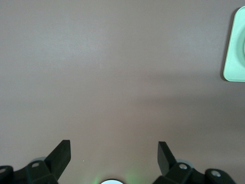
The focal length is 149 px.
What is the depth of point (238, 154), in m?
0.65
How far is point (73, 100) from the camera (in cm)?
60.3
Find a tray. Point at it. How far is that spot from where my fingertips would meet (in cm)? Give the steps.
Where the fingertips would meet: pixel (114, 149), depth: about 16.4 cm
Tray: pixel (234, 65), depth: about 56.6 cm
Forward = object depth - fingertip depth = 56.6 - 16.4 = 40.2 cm
Right of the fingertips: about 43.7 cm
Down from the fingertips: about -17.3 cm
Distance = sqrt(forward^2 + right^2 + down^2) = sqrt(40.2^2 + 43.7^2 + (-17.3)^2) = 61.8 cm
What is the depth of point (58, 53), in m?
0.56
